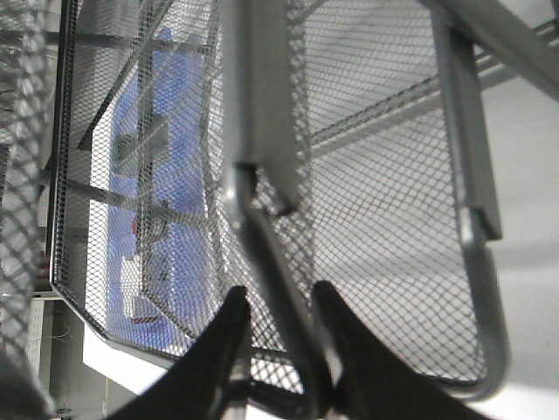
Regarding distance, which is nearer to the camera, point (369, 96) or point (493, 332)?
point (493, 332)

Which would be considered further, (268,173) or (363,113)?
(363,113)

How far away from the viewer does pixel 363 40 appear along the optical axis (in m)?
0.224

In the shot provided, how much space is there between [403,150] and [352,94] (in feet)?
0.157

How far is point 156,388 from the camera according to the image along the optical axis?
2.72 inches

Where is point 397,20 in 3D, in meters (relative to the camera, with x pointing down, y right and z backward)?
(-0.085, 0.058, -0.207)

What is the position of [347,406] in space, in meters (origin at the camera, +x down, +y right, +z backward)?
(0.031, 0.011, -0.065)

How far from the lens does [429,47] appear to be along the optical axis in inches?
7.55

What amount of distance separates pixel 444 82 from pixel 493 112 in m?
0.083

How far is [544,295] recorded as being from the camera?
0.510 ft

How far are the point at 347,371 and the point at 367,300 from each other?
0.160 m

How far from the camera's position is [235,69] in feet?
0.224

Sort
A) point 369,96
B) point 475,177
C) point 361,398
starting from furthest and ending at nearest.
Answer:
point 369,96 → point 475,177 → point 361,398

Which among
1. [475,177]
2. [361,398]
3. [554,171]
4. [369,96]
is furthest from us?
[369,96]

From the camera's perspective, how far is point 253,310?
3.82 inches

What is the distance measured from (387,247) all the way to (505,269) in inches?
2.22

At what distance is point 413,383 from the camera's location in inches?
2.67

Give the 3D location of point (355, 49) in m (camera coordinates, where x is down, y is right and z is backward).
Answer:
(-0.080, 0.042, -0.230)

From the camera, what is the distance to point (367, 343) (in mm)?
82

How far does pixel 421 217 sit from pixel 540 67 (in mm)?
88

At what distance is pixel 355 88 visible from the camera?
228 mm

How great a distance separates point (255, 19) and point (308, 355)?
0.058m

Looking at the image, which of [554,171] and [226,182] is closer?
[226,182]
